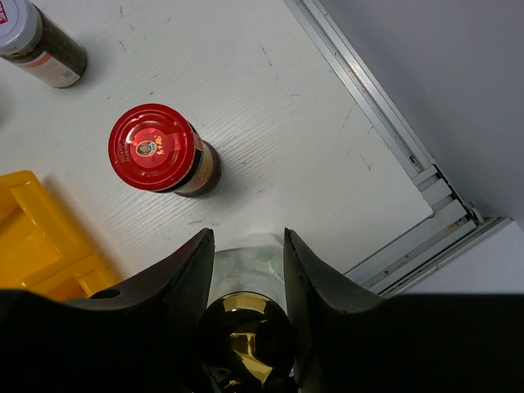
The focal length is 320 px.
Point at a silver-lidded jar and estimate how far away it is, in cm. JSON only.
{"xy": [33, 44], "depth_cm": 30.5}
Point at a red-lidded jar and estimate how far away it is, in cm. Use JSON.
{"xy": [159, 155], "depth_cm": 23.8}
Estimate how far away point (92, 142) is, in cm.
37.9
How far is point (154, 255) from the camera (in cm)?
37.1
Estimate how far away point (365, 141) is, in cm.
36.6
